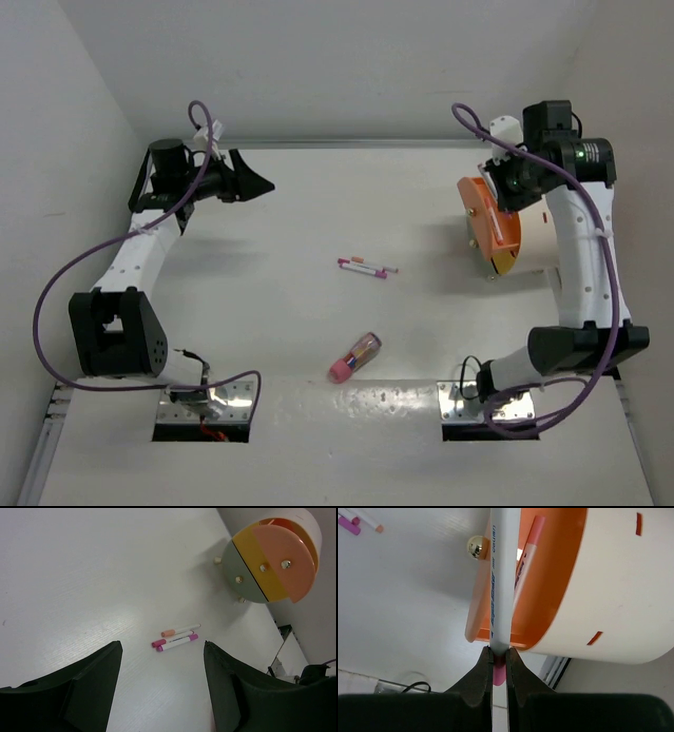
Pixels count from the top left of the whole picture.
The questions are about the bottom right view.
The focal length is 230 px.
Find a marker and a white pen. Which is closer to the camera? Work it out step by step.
Marker: pixel (528, 545), depth: about 24.5 cm
White pen: pixel (501, 574), depth: about 11.3 cm
Depths: 11.3 < 24.5
Answer: white pen
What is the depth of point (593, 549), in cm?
19.1
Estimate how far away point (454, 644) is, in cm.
46.3
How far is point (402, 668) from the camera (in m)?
0.457
